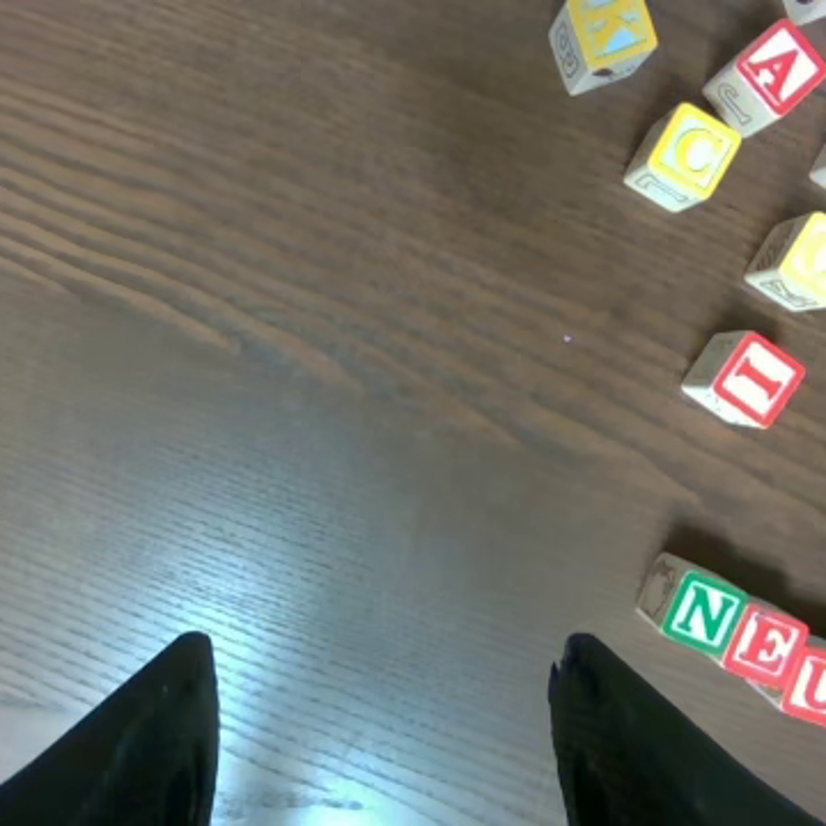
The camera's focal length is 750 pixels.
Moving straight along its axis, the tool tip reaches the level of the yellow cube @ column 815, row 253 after 23.0 cm.
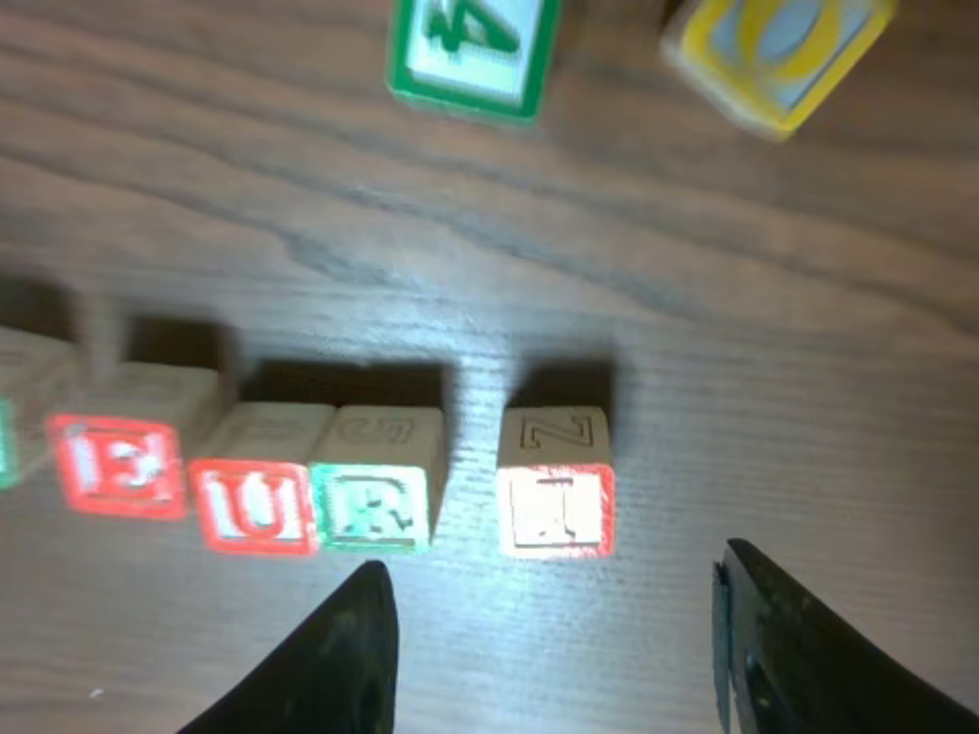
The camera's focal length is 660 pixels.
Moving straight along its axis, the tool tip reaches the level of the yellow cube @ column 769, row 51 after 6.7 cm.
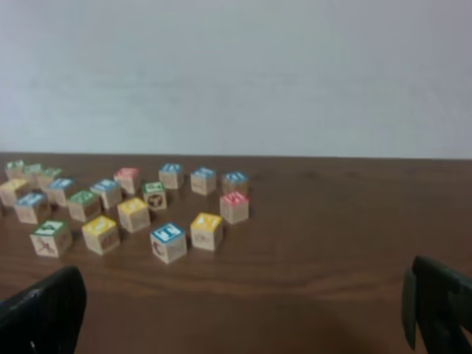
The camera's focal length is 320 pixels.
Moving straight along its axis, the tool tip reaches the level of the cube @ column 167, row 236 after 22.7 cm.
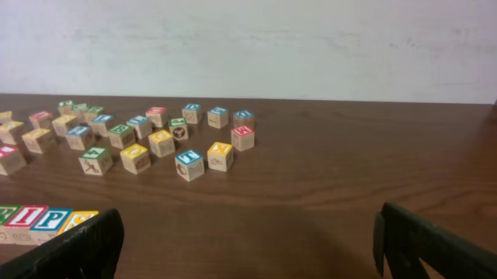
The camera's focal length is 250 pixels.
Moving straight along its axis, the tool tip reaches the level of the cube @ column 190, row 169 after 22.9 cm.
